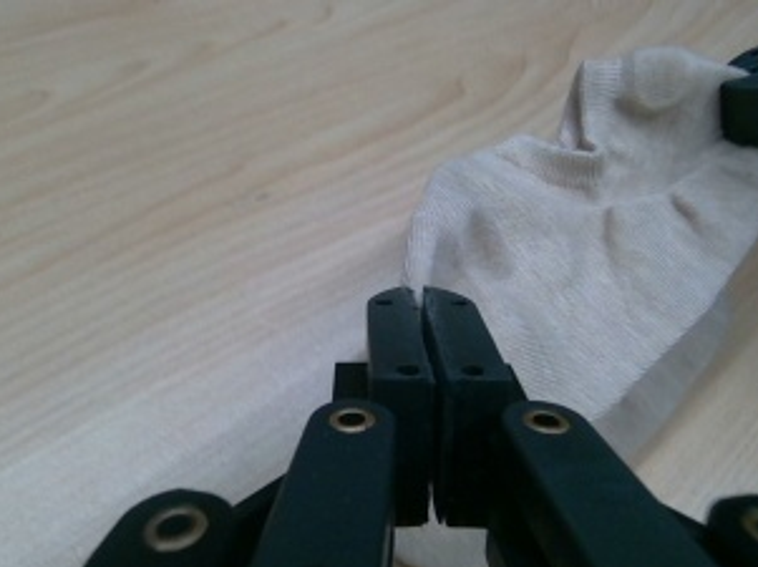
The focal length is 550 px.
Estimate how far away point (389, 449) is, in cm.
6.7
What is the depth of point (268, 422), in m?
0.17
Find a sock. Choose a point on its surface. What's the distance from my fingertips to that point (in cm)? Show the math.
Where the fingertips would meet: pixel (409, 339), depth ~ 11.4 cm
Sock: pixel (590, 230), depth ~ 17.0 cm
Forward = object depth - fingertip depth = 17.0 - 11.4 = 5.6 cm
Right of the fingertips ~ 6.1 cm
Down from the fingertips ~ -3.0 cm
Total distance = sqrt(forward**2 + right**2 + down**2) = sqrt(5.6**2 + 6.1**2 + (-3.0)**2) = 8.8 cm
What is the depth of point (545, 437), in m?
0.07
